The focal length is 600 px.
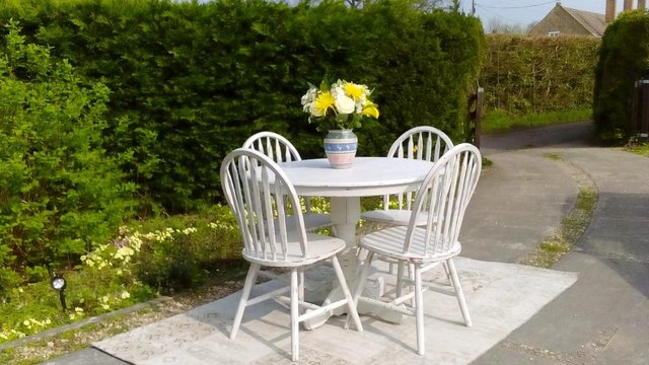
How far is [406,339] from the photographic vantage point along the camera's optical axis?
306 centimetres

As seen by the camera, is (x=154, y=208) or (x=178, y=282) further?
(x=154, y=208)

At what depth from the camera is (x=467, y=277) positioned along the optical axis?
395cm

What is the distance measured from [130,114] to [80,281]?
1.84 meters

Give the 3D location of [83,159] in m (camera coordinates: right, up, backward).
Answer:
(-1.67, 0.16, -4.19)

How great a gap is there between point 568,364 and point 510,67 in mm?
12803

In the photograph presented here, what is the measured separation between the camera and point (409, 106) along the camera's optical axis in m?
6.70

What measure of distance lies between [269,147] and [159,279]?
109cm

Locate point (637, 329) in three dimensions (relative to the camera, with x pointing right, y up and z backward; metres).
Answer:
(1.64, -0.77, -3.16)

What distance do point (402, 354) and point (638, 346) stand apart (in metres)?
1.18

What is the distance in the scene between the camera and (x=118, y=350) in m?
2.99

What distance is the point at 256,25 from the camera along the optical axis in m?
5.55

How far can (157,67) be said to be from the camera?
5379 millimetres

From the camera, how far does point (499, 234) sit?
5.06 metres

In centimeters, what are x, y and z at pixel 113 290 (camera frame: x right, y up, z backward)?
(-133, -68, -380)

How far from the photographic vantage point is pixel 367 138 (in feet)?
21.4

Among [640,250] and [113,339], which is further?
[640,250]

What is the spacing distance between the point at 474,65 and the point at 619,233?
296 cm

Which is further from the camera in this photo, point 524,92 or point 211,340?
point 524,92

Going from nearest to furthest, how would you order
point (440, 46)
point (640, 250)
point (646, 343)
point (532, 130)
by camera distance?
point (646, 343)
point (640, 250)
point (440, 46)
point (532, 130)

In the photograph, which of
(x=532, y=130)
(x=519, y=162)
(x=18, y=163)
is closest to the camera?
(x=18, y=163)

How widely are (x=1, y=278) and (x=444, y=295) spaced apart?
2.74 metres

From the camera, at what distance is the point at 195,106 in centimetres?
554
